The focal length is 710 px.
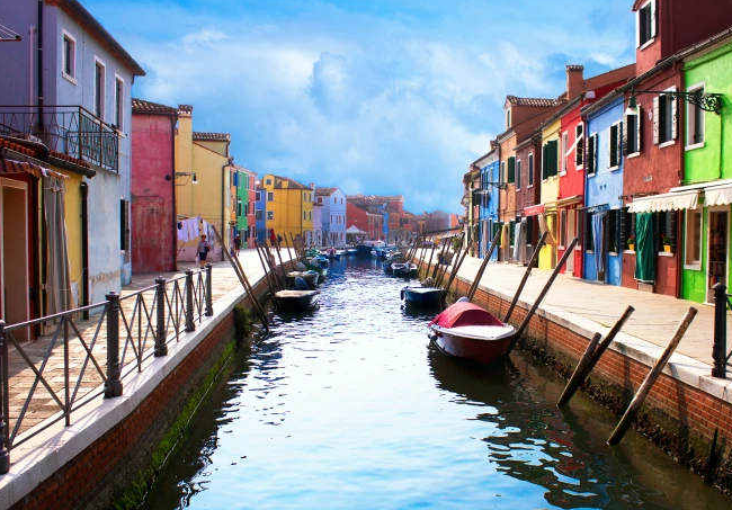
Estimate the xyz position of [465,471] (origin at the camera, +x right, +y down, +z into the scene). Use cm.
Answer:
(108, 236, 775)

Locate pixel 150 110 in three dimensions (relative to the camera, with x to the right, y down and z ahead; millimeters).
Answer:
(-7947, -5309, 26029)

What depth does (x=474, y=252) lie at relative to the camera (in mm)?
44327

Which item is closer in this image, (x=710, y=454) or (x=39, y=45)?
(x=710, y=454)

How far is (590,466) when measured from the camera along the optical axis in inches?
310

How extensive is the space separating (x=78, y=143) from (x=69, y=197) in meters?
1.62

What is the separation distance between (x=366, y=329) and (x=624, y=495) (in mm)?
11930

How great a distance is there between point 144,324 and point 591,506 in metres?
7.61

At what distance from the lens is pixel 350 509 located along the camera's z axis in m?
6.70

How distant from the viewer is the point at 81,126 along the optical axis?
43.5 ft

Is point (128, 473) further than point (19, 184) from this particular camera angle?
No

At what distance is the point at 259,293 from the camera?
912 inches

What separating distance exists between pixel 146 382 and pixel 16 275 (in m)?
4.20

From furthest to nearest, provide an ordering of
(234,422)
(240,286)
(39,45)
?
(240,286) → (39,45) → (234,422)

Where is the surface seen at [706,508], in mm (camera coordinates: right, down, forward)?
(3100, 2308, 6539)

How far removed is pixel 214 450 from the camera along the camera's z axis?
8379mm

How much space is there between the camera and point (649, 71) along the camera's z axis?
55.6 ft

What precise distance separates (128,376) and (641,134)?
14875 mm

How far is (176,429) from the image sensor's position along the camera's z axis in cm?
855

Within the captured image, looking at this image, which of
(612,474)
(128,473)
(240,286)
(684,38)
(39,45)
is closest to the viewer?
(128,473)

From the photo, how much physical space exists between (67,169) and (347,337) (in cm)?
790

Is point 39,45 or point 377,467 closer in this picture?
point 377,467

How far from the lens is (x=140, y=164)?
85.1 ft
